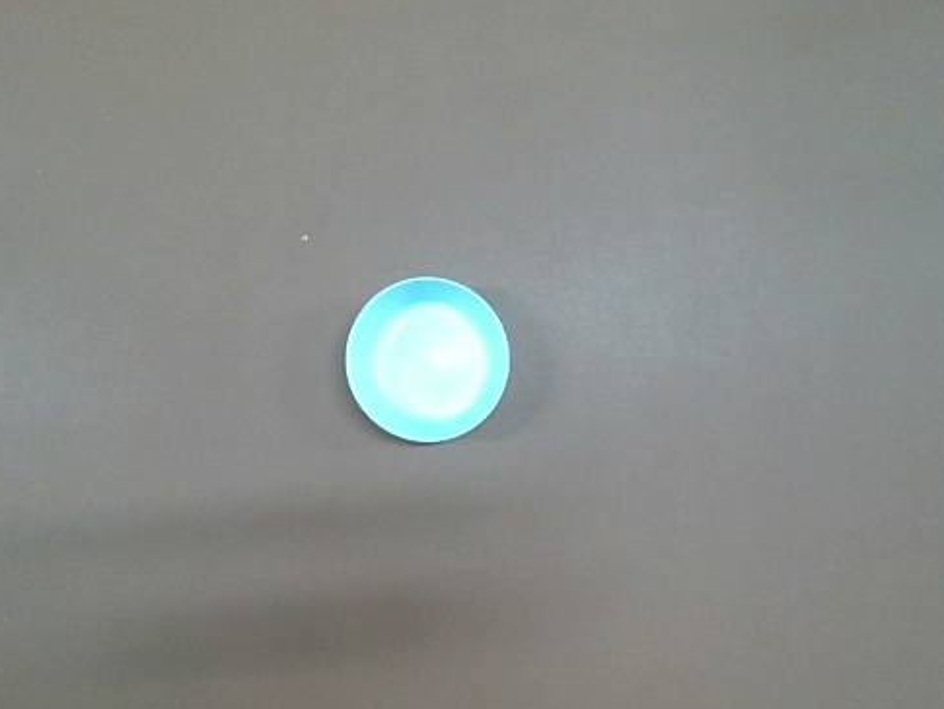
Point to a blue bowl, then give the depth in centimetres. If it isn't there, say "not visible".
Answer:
427,359, 58.5 cm
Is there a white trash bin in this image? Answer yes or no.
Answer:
No.
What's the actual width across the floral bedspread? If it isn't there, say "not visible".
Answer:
not visible
